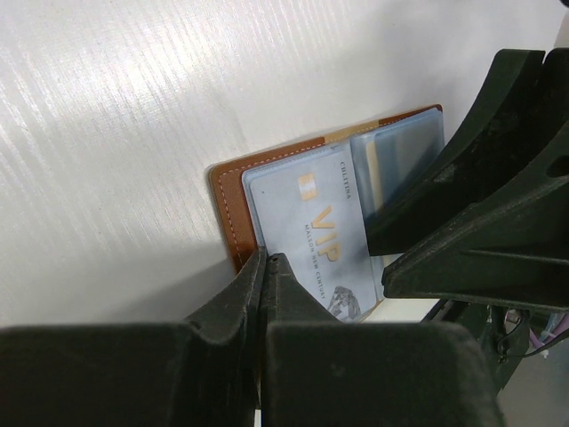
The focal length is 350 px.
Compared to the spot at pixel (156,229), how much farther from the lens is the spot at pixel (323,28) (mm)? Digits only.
36

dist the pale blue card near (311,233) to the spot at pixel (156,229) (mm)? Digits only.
67

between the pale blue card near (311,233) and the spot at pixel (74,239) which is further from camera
pale blue card near (311,233)

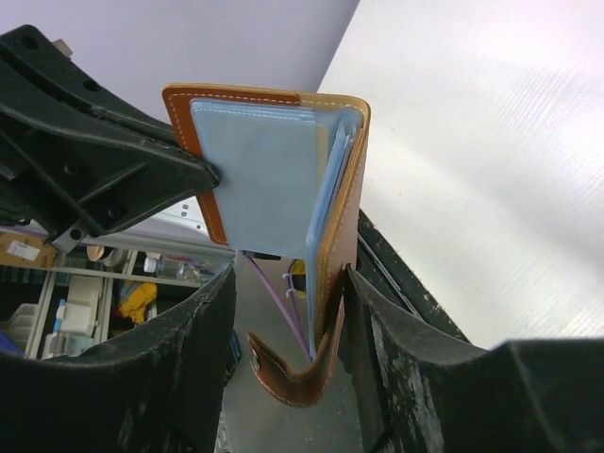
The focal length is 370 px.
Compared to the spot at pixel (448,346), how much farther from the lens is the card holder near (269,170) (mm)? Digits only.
95

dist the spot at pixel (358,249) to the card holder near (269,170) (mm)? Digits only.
347

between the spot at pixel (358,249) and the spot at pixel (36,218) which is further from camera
spot at pixel (358,249)

